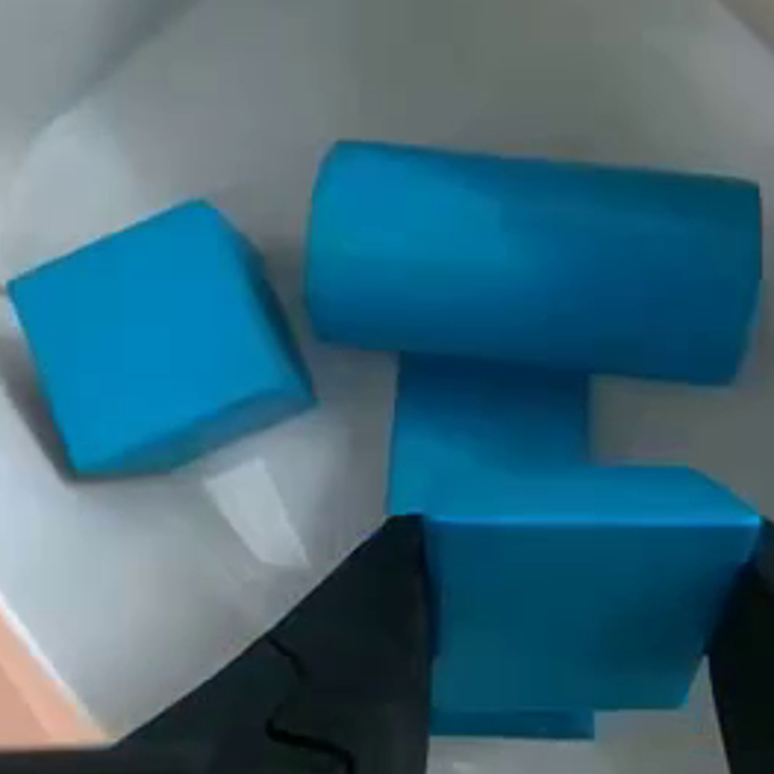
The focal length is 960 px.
<question>With pixel rows counted downward from the top edge, which has the smaller row number, the blue block at pixel (560,266) or the cube at pixel (587,557)?</question>
<answer>The blue block.</answer>
<question>Trimming one side off the image so that the blue block at pixel (560,266) stays in, which side goes, the left or right?</question>
<answer>Left.</answer>
